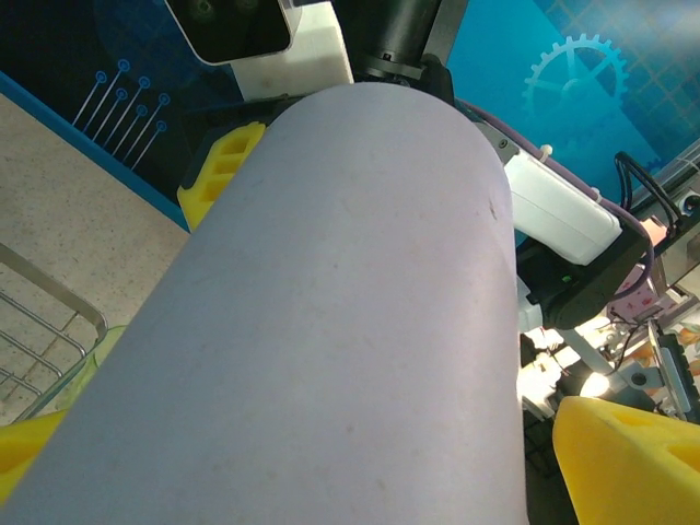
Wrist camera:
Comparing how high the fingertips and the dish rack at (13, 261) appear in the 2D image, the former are lower.
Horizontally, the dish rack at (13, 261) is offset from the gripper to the left.
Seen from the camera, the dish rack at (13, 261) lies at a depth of 12.1 inches.
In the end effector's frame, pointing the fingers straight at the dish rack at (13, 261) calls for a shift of 9.9 inches left and 2.7 inches down.
